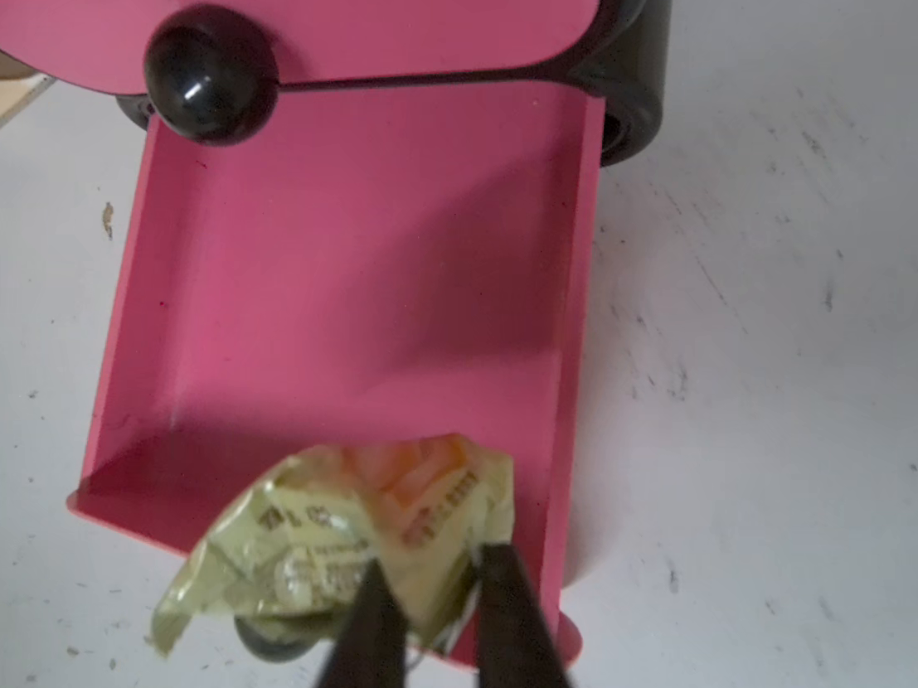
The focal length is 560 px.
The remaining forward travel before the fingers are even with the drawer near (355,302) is 11.1cm.
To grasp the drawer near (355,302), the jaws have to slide left.
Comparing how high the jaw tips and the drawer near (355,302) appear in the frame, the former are lower.
